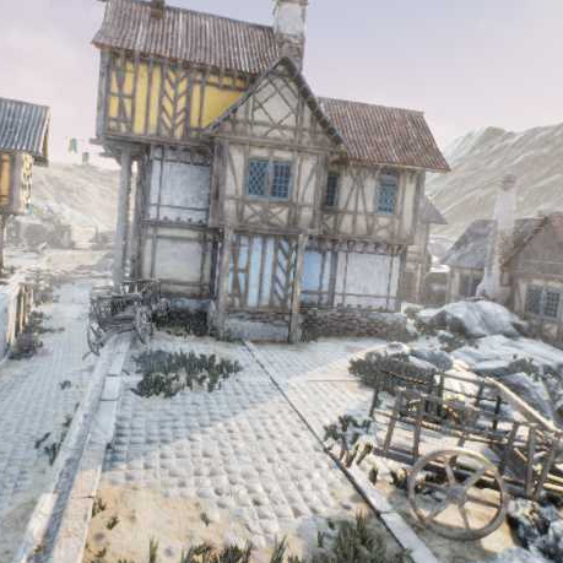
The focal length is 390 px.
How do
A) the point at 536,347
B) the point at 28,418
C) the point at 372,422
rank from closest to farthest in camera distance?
1. the point at 372,422
2. the point at 28,418
3. the point at 536,347

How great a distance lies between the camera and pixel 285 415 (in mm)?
8575

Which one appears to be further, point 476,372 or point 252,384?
point 476,372

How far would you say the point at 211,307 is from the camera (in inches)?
574

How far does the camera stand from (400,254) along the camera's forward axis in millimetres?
17101

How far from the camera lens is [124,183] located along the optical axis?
14.6 metres

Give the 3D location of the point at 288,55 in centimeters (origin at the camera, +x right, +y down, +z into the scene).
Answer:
(23, -754, 1263)

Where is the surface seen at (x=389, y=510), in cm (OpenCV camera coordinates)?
(147, 317, 587)

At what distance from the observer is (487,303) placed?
65.2 ft

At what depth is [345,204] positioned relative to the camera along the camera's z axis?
1565 centimetres

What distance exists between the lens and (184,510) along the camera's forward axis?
5.35 m

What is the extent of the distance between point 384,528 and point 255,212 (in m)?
10.1

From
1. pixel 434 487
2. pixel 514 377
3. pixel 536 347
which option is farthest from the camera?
pixel 536 347

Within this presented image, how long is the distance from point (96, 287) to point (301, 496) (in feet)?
66.1

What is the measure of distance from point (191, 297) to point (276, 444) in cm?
945

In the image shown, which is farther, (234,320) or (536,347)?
(536,347)

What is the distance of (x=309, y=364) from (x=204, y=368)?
10.7ft

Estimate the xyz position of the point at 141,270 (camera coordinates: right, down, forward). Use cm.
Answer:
(-552, -47, 1503)

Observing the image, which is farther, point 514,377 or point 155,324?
point 155,324

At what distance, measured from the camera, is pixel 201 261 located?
51.7ft

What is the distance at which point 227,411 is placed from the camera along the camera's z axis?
27.6 feet

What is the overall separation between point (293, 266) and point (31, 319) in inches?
817

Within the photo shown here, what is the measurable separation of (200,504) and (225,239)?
8.97m
